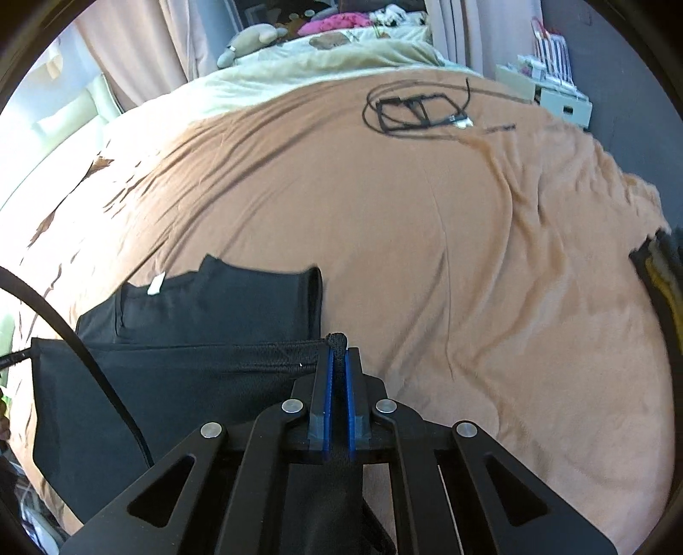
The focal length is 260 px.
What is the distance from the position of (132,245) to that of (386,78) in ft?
2.179

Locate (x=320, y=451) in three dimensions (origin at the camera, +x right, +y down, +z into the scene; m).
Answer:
(-0.006, 0.045, 0.066)

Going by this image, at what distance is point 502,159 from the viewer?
0.967ft

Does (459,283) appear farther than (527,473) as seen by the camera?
Yes

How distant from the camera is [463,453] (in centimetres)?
5.8

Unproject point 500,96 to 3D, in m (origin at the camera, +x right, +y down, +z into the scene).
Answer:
(0.340, -0.415, 0.391)

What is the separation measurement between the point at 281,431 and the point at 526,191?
0.339 metres

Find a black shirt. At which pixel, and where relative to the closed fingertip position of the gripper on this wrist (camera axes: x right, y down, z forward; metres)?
(205,299), offset (-0.133, -0.027, 0.109)

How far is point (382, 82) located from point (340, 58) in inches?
12.22

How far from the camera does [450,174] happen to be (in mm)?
296

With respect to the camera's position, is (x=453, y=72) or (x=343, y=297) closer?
(x=343, y=297)

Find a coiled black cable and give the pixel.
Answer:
(418, 111)

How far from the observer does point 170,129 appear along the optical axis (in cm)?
60.7

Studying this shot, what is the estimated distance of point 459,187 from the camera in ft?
0.915

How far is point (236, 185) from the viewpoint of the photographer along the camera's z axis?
1.221ft

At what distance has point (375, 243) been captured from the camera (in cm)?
24.9

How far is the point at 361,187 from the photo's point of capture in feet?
1.022

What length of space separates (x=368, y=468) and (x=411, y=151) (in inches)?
14.73

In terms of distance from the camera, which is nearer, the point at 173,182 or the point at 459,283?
the point at 459,283
